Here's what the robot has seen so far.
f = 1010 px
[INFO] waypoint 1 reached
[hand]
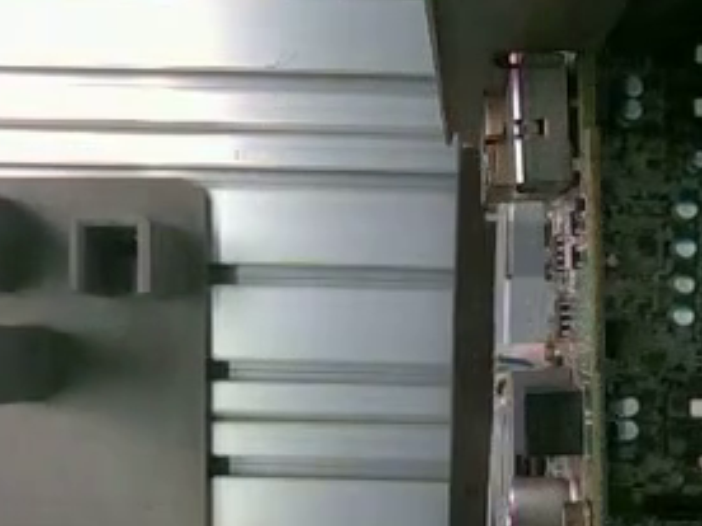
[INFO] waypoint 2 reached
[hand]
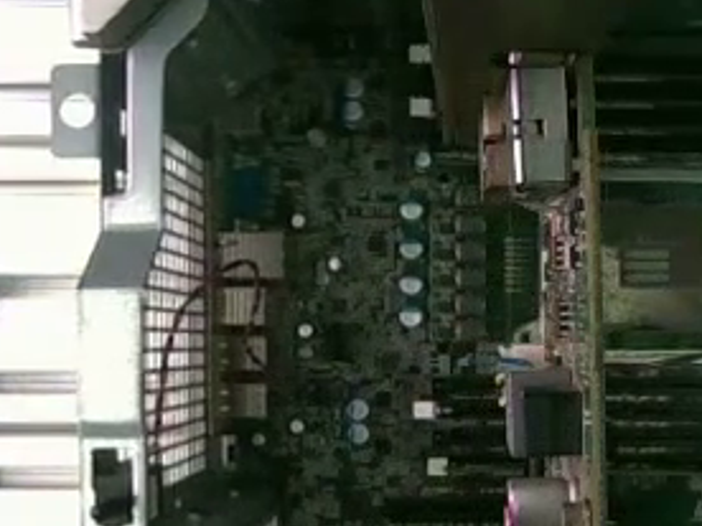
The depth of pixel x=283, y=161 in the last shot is 16 in.
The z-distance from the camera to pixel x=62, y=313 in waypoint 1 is 17 in.
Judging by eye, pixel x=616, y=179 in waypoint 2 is 15 in from the camera.
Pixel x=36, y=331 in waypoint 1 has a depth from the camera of 16 in.
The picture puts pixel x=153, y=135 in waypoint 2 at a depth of 11 in.
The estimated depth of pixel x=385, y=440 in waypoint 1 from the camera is 16 in.
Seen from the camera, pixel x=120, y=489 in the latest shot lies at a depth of 10 in.
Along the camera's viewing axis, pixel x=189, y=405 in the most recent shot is 14 in out.
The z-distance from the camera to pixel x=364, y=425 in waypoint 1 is 16 in.
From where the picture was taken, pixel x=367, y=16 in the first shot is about 17 in away.
